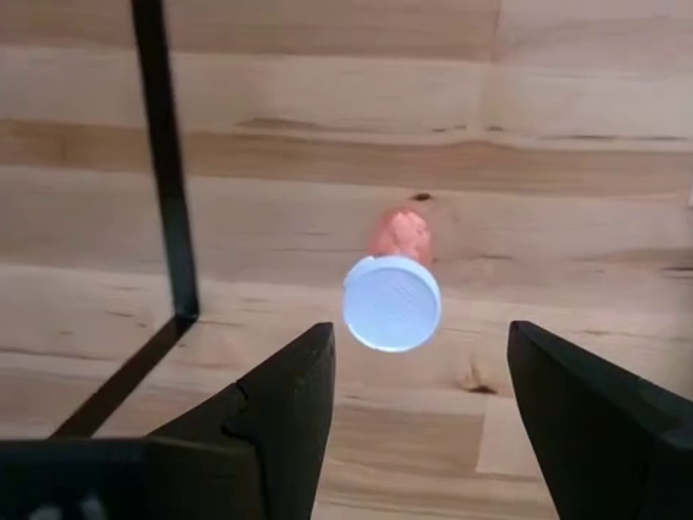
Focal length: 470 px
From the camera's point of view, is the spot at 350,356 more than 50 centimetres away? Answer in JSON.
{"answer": false}

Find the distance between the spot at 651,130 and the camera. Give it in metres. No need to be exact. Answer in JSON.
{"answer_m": 0.15}

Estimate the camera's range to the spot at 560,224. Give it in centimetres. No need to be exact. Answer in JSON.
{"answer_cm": 17}

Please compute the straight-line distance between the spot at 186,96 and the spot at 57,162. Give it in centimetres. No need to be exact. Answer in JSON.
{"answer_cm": 6}

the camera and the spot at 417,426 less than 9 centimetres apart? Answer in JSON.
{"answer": false}

